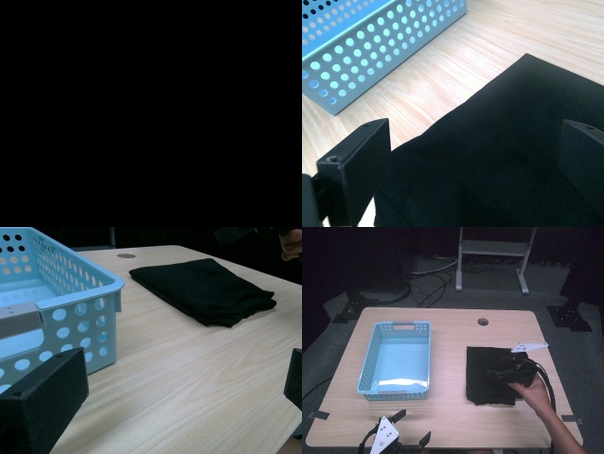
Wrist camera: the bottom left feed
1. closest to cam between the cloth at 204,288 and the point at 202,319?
It's the point at 202,319.
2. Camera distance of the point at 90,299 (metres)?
Roughly 0.154 metres.
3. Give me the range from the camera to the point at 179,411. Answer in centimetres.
The camera is 16.5 centimetres from the point at 179,411.
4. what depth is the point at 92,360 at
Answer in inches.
7.4 inches or so.
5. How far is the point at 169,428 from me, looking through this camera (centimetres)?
15.3 centimetres or so.
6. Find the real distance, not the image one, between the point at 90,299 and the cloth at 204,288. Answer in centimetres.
About 23.5 centimetres.
